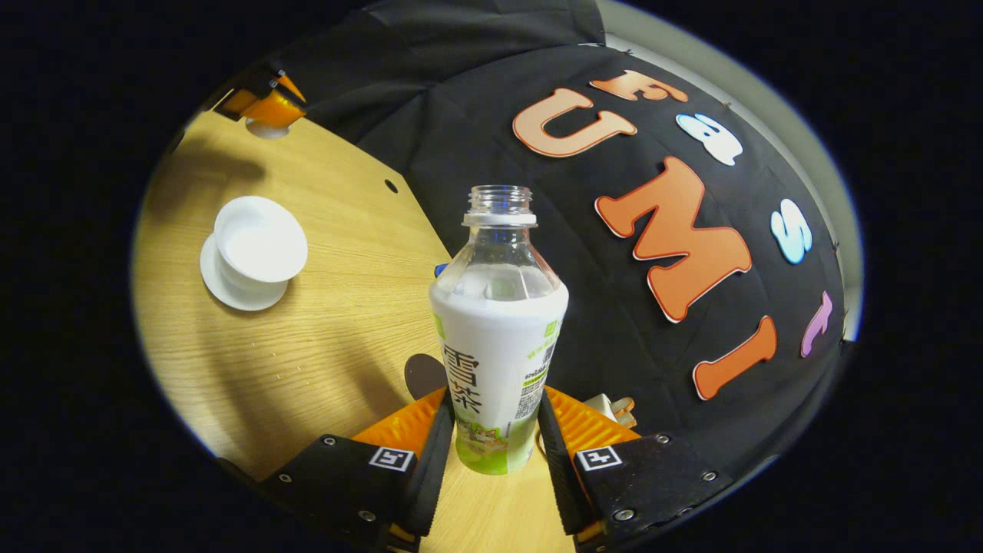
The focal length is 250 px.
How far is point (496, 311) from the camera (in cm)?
7.2
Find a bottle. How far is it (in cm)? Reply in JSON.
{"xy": [500, 294], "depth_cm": 7.6}
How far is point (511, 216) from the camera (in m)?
0.083
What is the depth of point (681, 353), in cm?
42.2
